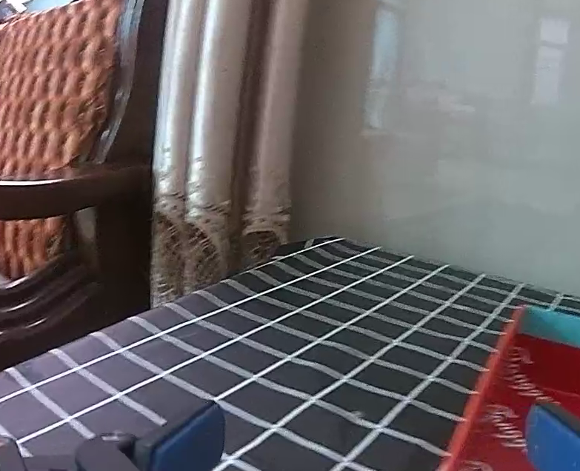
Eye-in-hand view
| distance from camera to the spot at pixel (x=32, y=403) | 29.3 cm. |
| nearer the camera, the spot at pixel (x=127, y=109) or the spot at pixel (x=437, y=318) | The spot at pixel (x=437, y=318). |
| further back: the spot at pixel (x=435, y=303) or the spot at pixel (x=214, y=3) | The spot at pixel (x=214, y=3). |
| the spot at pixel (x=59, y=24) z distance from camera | 85.1 cm. |
